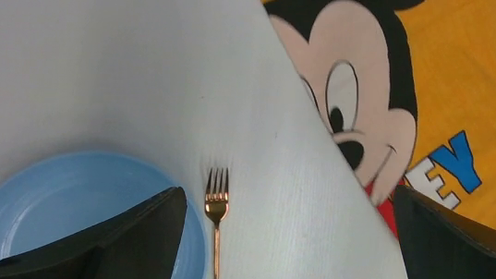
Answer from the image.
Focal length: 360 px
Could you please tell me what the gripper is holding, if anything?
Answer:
The gripper doesn't appear to be holding anything.
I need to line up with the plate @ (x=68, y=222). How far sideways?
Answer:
Left by 199 mm.
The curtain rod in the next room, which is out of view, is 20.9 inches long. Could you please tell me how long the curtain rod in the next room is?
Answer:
The curtain rod is 20.9 inches long.
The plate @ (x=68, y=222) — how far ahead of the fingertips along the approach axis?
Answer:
About 75 mm.
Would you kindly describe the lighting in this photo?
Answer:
Fairly dim and soft
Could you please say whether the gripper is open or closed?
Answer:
It is open
